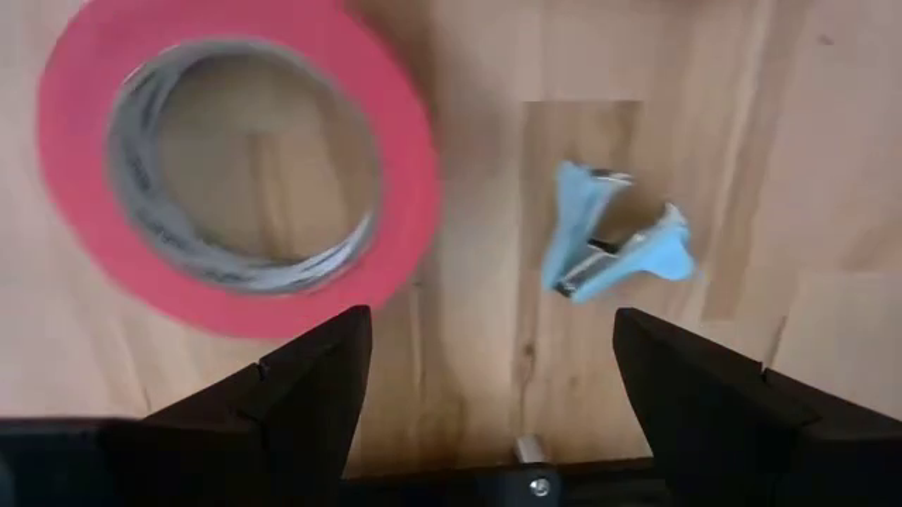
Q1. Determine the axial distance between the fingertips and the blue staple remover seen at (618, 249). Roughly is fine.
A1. 3 inches

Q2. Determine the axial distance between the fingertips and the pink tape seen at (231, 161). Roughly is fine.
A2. 3 inches

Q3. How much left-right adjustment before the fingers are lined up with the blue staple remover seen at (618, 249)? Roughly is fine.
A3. right: 2 inches

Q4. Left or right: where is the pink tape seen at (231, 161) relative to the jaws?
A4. left

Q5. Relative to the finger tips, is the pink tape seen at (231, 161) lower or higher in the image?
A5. higher

